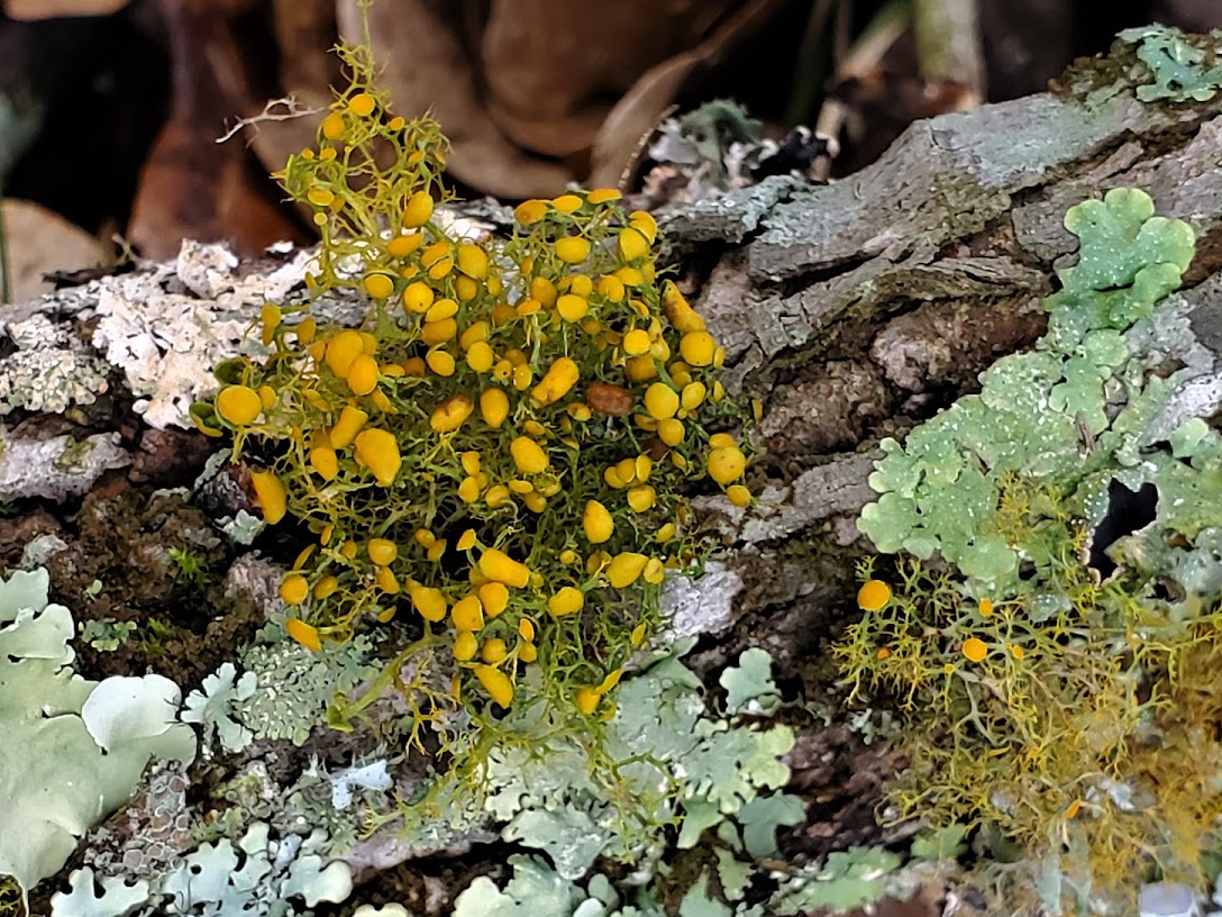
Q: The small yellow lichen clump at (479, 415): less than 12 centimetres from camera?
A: Yep
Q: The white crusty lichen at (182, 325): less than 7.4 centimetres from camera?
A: Nope
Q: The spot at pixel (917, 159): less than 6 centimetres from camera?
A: Nope
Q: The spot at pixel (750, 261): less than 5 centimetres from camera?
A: Nope
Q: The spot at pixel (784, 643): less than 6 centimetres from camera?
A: Nope
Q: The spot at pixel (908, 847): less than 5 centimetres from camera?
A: Nope
